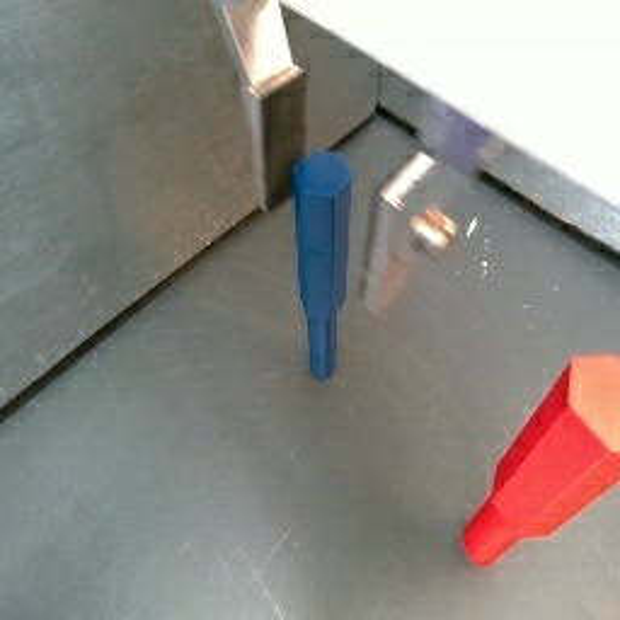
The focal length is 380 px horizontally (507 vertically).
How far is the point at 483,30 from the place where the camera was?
6.5 cm

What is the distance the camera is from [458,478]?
7.38 inches

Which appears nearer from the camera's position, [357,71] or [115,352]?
[115,352]

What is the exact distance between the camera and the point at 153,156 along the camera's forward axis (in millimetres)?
242

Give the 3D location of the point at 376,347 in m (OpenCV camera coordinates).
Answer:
(0.044, 0.016, 0.226)

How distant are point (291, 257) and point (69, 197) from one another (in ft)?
0.452

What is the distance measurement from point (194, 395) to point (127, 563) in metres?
0.069

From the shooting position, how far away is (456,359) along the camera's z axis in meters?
0.220

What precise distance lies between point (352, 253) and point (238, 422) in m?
0.118

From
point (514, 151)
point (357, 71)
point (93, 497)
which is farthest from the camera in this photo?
point (357, 71)

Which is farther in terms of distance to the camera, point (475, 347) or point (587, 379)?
point (475, 347)

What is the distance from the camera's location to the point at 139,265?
23.8 cm

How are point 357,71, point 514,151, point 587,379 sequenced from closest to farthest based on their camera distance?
point 587,379, point 514,151, point 357,71

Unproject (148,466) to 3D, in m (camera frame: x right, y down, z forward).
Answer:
(-0.080, 0.060, 0.195)

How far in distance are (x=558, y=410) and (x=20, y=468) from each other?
24.0 centimetres

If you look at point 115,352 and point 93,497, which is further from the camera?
point 115,352

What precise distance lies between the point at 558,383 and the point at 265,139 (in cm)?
11.2

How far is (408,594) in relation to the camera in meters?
0.164

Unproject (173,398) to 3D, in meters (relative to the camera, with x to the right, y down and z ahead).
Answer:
(-0.073, 0.036, 0.214)

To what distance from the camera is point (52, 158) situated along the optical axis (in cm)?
21.4

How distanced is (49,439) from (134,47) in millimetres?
182

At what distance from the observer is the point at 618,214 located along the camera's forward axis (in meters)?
0.248

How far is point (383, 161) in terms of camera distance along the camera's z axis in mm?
314
